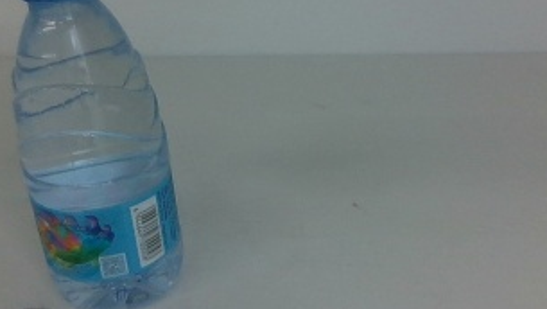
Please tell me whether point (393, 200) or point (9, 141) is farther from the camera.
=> Point (9, 141) is deeper.
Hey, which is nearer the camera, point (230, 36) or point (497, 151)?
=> The closer one is point (497, 151).
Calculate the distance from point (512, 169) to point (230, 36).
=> Best guess: 10.4 inches.
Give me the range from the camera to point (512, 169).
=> The depth is 18.9 inches.
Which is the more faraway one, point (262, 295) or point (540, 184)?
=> Point (540, 184) is farther.
